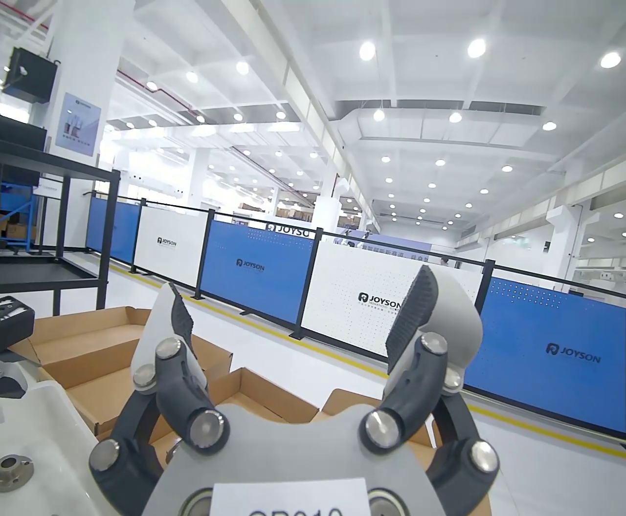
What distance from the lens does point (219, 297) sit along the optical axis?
2.486 meters

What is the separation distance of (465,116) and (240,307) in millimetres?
4343

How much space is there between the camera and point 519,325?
1457 millimetres

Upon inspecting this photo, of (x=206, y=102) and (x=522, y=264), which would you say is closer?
(x=206, y=102)

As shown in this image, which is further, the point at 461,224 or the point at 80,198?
the point at 461,224

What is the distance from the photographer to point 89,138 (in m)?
2.646

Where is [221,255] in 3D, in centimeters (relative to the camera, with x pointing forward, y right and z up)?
(248.3, -83.9, 4.0)

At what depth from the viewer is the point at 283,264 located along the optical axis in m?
2.217

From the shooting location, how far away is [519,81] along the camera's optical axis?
248.2 centimetres

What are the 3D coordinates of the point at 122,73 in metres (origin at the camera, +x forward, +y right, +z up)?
(3.503, -2.866, 3.043)

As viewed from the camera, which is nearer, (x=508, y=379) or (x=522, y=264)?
(x=508, y=379)

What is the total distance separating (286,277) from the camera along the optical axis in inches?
87.06

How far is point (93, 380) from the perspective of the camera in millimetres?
493

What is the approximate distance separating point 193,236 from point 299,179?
4.197m

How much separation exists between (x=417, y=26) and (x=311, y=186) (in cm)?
411.3

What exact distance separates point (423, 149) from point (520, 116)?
4.946 ft

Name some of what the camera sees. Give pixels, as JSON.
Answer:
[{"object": "flange", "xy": [11, 470]}]

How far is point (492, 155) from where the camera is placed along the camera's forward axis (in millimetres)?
3960
